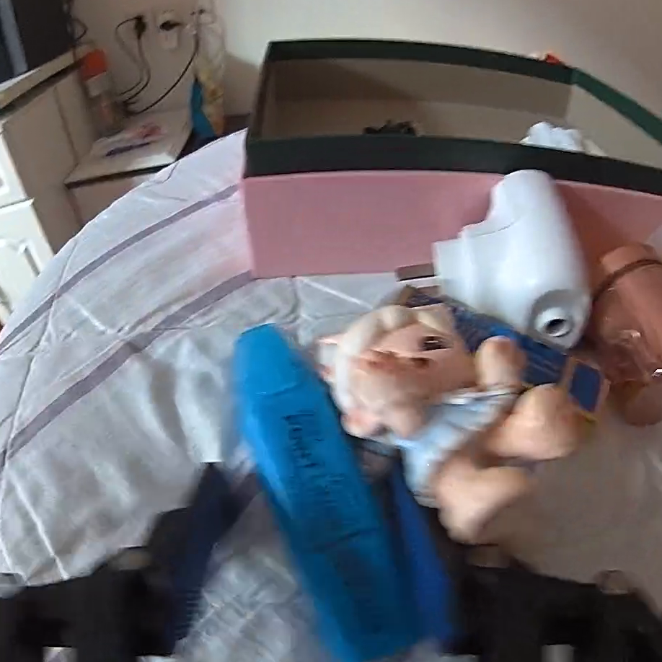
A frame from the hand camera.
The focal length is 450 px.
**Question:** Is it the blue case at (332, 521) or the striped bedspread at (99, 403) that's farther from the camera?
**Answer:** The striped bedspread.

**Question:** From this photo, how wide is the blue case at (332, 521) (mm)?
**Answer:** 23 mm.

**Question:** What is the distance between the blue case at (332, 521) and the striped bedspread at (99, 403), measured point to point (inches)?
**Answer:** 3.4 in.

